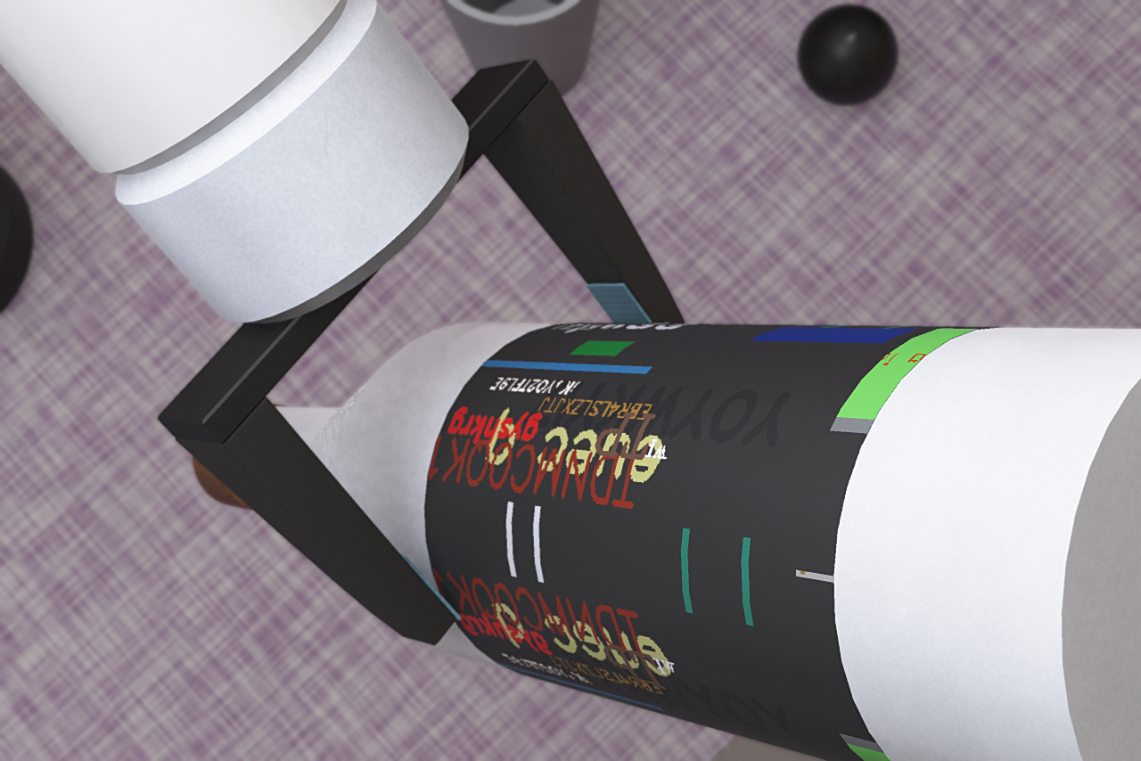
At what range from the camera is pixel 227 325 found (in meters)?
0.68

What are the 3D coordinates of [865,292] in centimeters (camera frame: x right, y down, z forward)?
(11.6, -3.5, 67.4)

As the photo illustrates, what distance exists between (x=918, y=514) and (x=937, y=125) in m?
0.47

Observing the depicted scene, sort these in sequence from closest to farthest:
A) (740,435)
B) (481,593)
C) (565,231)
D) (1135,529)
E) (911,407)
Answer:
(1135,529), (911,407), (740,435), (481,593), (565,231)

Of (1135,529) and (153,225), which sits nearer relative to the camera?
(1135,529)

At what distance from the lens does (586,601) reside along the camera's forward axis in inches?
11.93

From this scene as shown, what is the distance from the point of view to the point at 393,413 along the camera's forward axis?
358mm

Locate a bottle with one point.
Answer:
[776, 523]

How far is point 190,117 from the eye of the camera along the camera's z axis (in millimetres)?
284

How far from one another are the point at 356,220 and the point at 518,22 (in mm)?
311

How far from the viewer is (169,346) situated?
2.222 ft

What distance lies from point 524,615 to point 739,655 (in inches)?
2.31

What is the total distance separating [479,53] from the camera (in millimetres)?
640

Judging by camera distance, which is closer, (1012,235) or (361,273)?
(361,273)

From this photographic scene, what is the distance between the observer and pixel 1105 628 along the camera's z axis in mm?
229

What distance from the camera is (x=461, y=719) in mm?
643

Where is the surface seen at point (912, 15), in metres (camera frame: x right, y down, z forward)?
(0.140, -0.149, 0.698)
